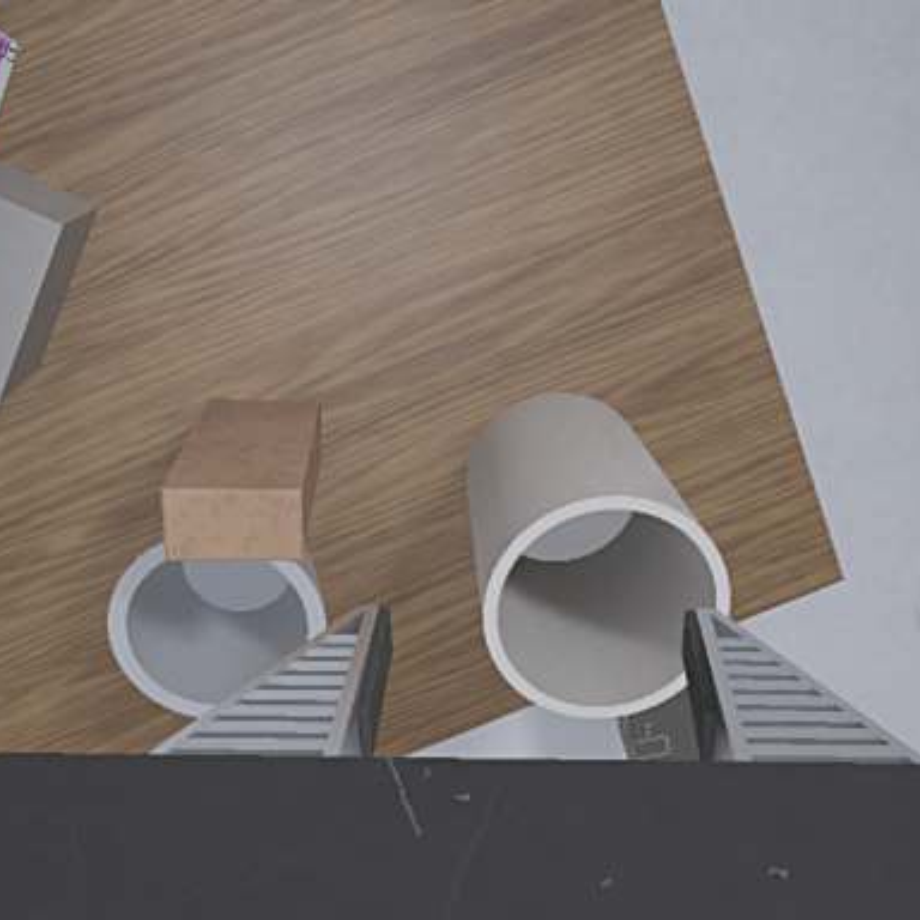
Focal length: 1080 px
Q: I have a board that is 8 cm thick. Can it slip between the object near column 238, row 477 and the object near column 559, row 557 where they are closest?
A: no
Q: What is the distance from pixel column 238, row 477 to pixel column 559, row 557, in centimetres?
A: around 12 cm
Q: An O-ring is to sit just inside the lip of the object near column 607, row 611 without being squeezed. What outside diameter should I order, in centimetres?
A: around 5 cm
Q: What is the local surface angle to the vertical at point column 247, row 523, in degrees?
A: around 90 deg
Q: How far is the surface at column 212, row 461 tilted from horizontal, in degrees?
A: around 90 deg
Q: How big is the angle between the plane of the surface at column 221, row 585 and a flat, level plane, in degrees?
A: around 0 deg
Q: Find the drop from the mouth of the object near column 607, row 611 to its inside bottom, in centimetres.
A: around 8 cm
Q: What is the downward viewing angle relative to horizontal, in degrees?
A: around 69 deg
